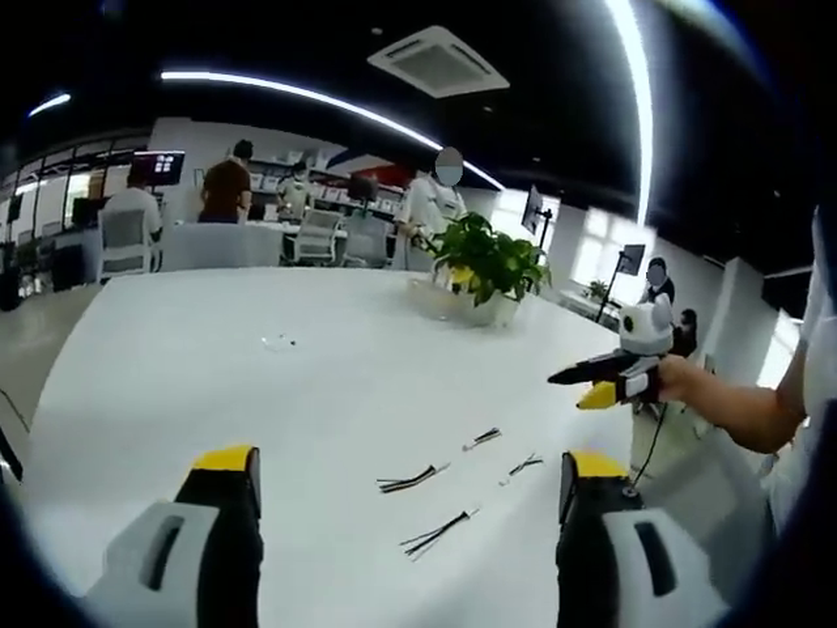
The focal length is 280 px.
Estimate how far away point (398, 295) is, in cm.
95.6
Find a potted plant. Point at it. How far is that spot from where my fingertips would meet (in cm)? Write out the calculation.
Where the fingertips would meet: pixel (409, 432), depth ≈ 12.4 cm
Potted plant: pixel (489, 268), depth ≈ 74.3 cm
Ahead = object depth - fingertip depth = 74.3 - 12.4 = 61.9 cm
Right of the fingertips ≈ 21.2 cm
Down from the fingertips ≈ -21.1 cm
Total distance = sqrt(ahead^2 + right^2 + down^2) = sqrt(61.9^2 + 21.2^2 + (-21.1)^2) = 68.7 cm
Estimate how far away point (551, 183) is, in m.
4.349
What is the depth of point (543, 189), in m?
4.784
